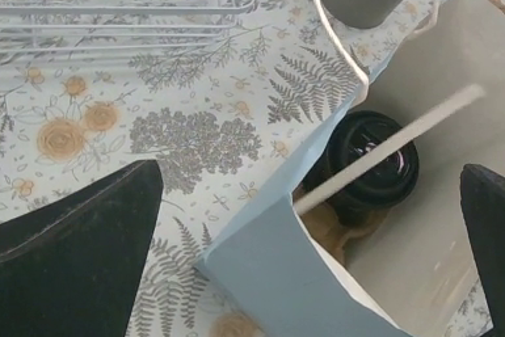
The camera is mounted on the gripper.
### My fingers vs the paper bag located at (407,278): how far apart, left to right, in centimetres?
Probably 6.4 centimetres right.

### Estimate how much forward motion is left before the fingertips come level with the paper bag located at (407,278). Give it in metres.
It's 0.055 metres.

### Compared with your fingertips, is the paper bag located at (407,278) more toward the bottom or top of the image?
The paper bag located at (407,278) is closer to the bottom edge than the fingertips.

